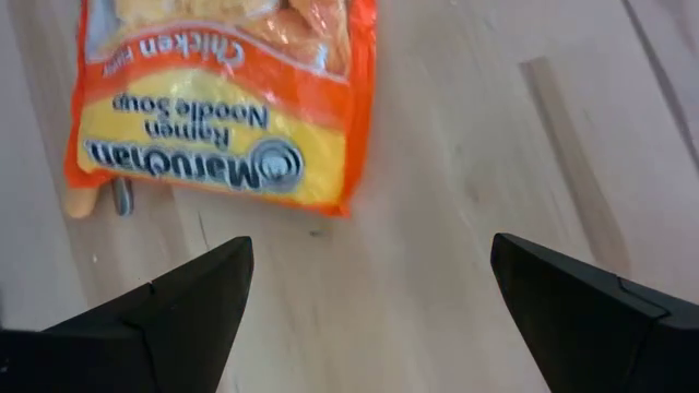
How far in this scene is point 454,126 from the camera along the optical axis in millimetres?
154

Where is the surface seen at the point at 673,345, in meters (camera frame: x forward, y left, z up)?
(0.055, -0.051, -0.024)

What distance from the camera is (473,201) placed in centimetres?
15.1

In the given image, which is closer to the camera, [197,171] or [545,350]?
[545,350]

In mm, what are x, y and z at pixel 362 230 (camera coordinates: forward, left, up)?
(162, -7, -17)

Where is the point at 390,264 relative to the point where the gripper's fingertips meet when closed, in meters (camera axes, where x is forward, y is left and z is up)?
(0.050, -0.009, -0.013)

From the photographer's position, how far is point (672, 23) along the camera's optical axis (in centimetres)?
13.5

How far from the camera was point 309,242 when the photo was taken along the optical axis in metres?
0.168

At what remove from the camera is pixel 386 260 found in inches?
6.27

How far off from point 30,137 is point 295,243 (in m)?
0.182

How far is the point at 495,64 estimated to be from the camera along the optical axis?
15.1cm

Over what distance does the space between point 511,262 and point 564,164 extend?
7.0 cm

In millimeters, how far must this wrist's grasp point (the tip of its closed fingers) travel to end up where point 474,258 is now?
60

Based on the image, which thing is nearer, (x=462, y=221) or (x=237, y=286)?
(x=237, y=286)

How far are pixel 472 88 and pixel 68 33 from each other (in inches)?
9.07

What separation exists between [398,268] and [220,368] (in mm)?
90

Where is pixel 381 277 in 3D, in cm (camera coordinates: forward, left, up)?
(15.9, -1.5, -3.8)

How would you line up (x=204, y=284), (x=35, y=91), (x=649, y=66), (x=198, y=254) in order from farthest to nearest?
(x=35, y=91)
(x=198, y=254)
(x=649, y=66)
(x=204, y=284)

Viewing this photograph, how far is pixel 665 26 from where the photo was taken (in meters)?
0.136

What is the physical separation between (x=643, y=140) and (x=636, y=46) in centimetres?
3.7

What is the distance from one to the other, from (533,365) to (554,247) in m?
0.049

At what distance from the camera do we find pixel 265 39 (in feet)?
0.463

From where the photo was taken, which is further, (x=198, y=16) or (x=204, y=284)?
(x=198, y=16)

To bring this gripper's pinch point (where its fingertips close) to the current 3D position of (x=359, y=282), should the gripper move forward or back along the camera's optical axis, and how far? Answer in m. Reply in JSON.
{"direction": "forward", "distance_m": 0.053}

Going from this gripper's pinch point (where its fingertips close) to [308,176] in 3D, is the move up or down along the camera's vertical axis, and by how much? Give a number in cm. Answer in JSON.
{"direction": "up", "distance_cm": 2.6}

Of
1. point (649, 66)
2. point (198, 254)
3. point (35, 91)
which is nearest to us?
point (649, 66)

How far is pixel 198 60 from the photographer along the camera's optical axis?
0.143 m
